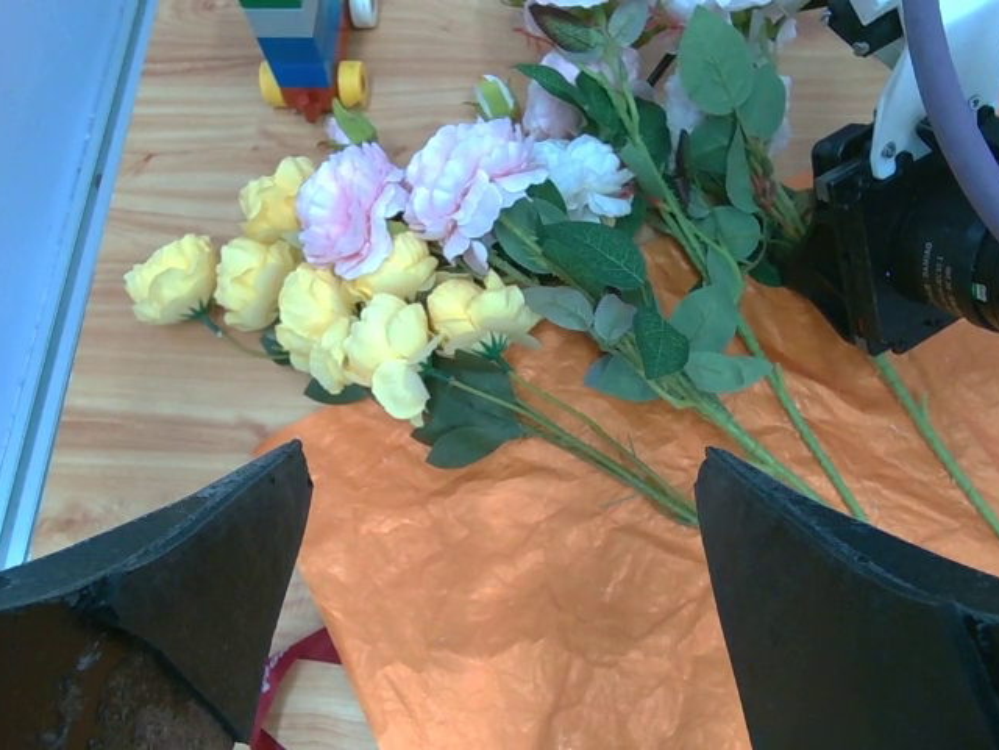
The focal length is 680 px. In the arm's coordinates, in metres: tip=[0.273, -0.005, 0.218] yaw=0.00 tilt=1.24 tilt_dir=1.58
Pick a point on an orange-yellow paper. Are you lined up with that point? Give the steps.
Orange-yellow paper: at (512, 592)
Where the gripper would land if lowered straight down: (518, 553)
Offset right in the picture ≈ -0.003 m
Offset up in the picture ≈ -0.019 m
Picture right, in the arm's axes = (cos(yaw), sin(yaw)) = (cos(0.00), sin(0.00)) = (1.000, 0.000)
Picture up, in the arm's axes = (-sin(yaw), cos(yaw)) = (0.000, 1.000)
Move = offset right × picture right + offset up × picture up = -0.003 × (1.000, 0.000) + (-0.019) × (0.000, 1.000) = (-0.003, -0.019) m
Goal = tip + move = (0.273, -0.005) + (-0.003, -0.019) = (0.270, -0.024) m
Distance to move = √((-0.003)² + (-0.019)²) = 0.019 m
Lined up (within 0.02 m)? 0.019 < 0.02, so yes
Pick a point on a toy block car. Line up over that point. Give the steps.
Toy block car: at (309, 77)
Where the gripper would land if lowered straight down: (518, 553)
Offset right in the picture ≈ -0.121 m
Offset up in the picture ≈ 0.265 m
Picture right, in the arm's axes = (cos(yaw), sin(yaw)) = (cos(0.00), sin(0.00)) = (1.000, 0.000)
Picture up, in the arm's axes = (-sin(yaw), cos(yaw)) = (0.000, 1.000)
Move = offset right × picture right + offset up × picture up = -0.121 × (1.000, 0.000) + 0.265 × (0.000, 1.000) = (-0.121, 0.265) m
Goal = tip + move = (0.273, -0.005) + (-0.121, 0.265) = (0.152, 0.260) m
Distance to move = √((-0.121)² + 0.265²) = 0.291 m
Already lined up (within 0.02 m)? 0.291 ≥ 0.02, so no
